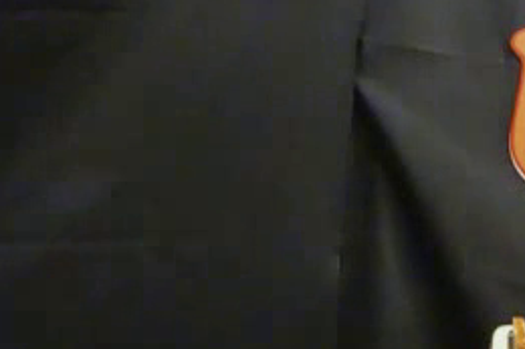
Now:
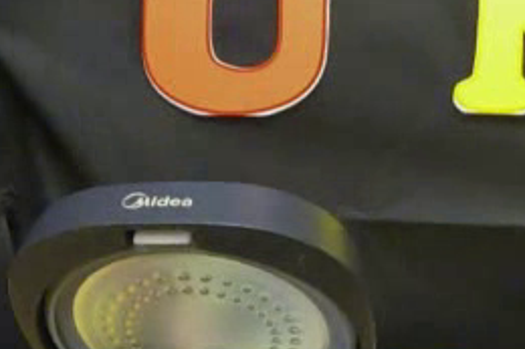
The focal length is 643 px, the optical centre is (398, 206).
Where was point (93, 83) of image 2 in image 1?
[457, 150]
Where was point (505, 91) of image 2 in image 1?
out of view
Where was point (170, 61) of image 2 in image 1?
out of view
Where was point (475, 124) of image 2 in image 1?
out of view
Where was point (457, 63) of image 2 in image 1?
out of view
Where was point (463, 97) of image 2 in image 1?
out of view
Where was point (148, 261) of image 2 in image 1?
out of view
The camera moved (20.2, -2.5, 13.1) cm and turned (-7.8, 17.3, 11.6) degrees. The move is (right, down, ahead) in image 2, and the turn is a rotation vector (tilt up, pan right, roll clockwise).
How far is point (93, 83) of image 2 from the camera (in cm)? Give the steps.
Match in image 1: (457, 150)
Lens distortion: too large to triangulate
Depth ~ 85.9 cm
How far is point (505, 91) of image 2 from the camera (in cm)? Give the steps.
Match in image 1: out of view, so can't triangulate
Depth ~ 82.1 cm
